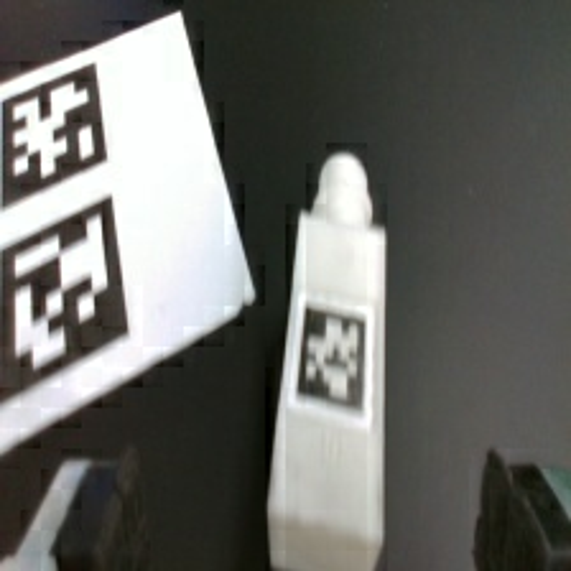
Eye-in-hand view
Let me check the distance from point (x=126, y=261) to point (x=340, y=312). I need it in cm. Approx. 9.9 centimeters
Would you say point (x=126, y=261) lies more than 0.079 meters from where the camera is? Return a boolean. True
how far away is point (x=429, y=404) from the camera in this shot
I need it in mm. Approx. 151 millimeters
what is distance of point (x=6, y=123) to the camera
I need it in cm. Approx. 20.5 centimeters
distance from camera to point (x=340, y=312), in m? Approx. 0.129 meters
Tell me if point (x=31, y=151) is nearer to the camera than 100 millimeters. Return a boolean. False
